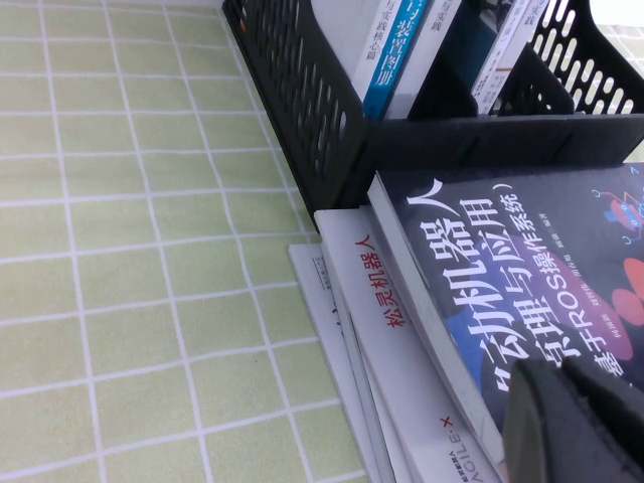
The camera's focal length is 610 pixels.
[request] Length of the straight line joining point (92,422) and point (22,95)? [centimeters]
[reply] About 25.2 cm
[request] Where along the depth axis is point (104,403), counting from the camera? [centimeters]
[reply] About 31.6 cm
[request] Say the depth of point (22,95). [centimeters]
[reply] About 43.5 cm
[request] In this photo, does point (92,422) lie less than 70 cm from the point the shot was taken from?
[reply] Yes
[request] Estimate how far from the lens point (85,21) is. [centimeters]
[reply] About 50.4 cm
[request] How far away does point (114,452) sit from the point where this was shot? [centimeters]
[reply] About 30.2 cm
